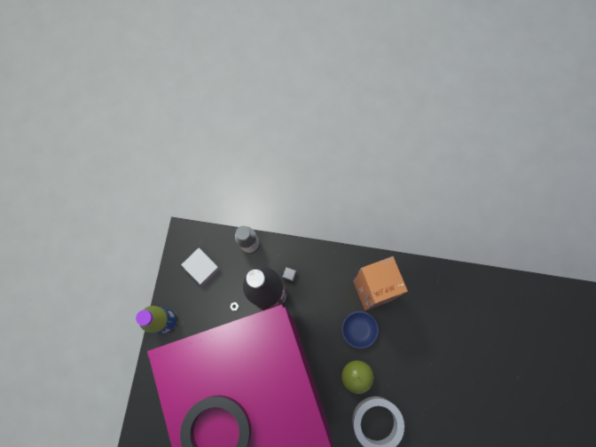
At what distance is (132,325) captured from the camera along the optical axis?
1.78m

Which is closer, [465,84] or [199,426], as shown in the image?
[199,426]

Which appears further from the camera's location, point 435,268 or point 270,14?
point 270,14

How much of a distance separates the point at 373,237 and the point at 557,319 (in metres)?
0.80

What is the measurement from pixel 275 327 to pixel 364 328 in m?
0.35

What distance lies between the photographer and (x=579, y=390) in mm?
1061

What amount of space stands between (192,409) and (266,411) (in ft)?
0.38

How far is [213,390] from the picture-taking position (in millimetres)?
791

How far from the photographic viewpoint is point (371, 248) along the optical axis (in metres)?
1.15

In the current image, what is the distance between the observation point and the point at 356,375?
102.5 centimetres

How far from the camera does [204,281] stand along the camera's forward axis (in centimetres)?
112.6

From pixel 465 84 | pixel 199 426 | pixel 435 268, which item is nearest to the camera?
pixel 199 426

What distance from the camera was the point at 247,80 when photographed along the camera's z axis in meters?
2.00

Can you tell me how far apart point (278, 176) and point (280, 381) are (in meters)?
1.19

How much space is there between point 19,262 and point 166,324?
113.0cm

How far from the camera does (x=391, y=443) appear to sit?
3.293ft

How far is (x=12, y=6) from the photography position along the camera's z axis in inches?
83.80

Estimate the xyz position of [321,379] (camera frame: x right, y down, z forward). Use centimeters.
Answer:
(5.2, 34.5, 108.5)

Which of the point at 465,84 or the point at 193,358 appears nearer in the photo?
the point at 193,358

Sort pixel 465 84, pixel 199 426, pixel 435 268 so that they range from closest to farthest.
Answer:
pixel 199 426
pixel 435 268
pixel 465 84

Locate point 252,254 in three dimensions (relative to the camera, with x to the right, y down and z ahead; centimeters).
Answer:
(-10.8, 7.5, 115.8)

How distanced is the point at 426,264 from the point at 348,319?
224 millimetres

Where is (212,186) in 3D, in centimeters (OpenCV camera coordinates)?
(-33.1, -14.2, 189.7)
